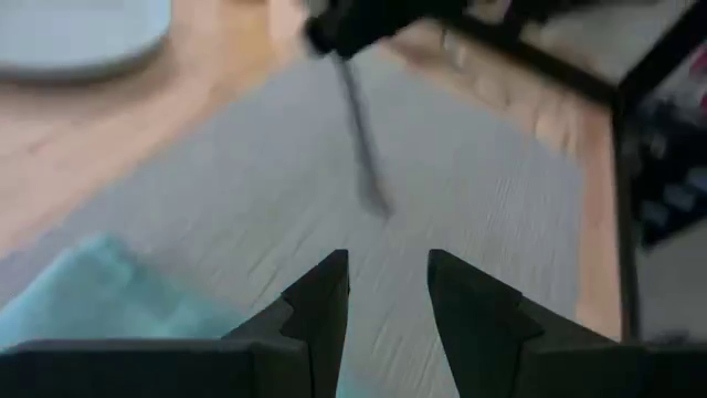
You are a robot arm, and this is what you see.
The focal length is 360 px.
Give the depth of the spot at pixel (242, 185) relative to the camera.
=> 290 millimeters
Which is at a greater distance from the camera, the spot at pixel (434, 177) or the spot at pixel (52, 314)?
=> the spot at pixel (434, 177)
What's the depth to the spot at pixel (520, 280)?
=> 307 millimeters
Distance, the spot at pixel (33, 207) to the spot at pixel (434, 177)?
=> 318 millimeters
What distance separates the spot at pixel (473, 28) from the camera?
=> 580 millimeters
